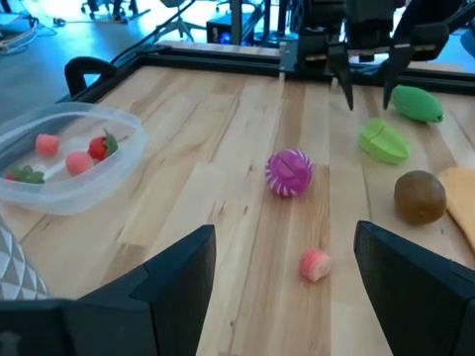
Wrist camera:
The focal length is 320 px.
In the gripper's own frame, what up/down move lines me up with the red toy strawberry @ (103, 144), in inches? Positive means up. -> -1.5
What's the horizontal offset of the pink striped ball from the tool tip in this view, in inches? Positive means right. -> +1.1
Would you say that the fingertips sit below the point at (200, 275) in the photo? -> no
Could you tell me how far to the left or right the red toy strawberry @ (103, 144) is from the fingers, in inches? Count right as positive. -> -7.9
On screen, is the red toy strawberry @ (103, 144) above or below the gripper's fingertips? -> above
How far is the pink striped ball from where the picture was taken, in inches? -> 14.1
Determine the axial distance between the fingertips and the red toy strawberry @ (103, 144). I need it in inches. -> 11.6
